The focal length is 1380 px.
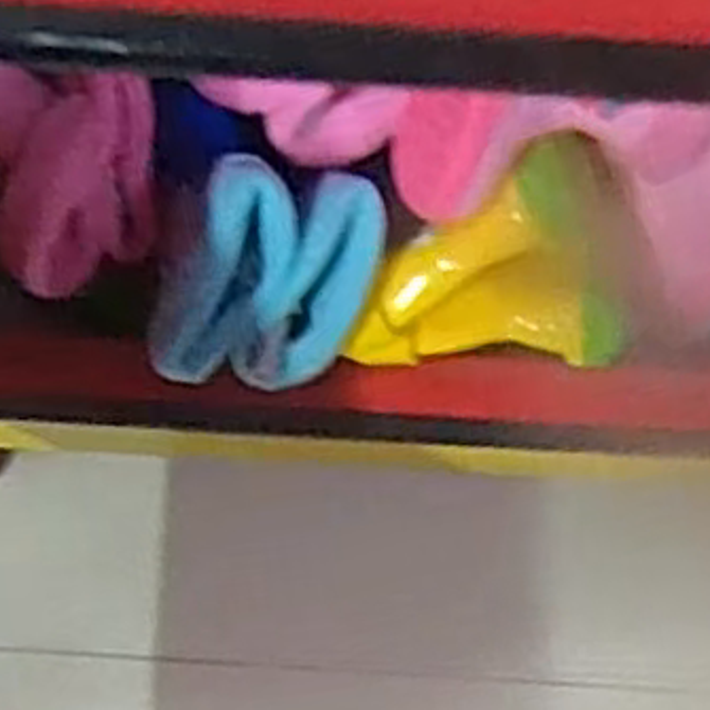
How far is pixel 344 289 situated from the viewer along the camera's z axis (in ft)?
2.525

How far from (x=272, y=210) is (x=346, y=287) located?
0.061 meters

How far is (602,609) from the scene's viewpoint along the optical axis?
98.2 centimetres

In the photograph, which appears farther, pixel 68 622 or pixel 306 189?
pixel 68 622

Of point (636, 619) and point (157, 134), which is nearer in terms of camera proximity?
point (157, 134)

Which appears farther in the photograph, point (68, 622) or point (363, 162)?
point (68, 622)

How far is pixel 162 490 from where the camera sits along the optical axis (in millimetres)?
1014

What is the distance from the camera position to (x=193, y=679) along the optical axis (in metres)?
0.967

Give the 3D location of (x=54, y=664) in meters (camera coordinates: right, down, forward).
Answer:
(-0.211, 0.217, 0.961)

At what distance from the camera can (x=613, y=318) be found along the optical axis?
0.811 metres

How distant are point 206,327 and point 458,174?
157 millimetres

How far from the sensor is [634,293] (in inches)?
32.55

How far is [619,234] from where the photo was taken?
2.645ft

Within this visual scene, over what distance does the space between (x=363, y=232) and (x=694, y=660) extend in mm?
435

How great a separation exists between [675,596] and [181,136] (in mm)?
483

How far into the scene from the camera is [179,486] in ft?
3.302

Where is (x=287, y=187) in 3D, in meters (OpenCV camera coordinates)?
(-0.035, -0.087, 0.740)

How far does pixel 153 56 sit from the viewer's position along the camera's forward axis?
1.627 feet

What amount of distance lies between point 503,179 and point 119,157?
0.708ft

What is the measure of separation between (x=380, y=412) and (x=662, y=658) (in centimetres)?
31.6

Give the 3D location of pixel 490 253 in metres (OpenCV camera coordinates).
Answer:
(0.075, -0.056, 0.769)
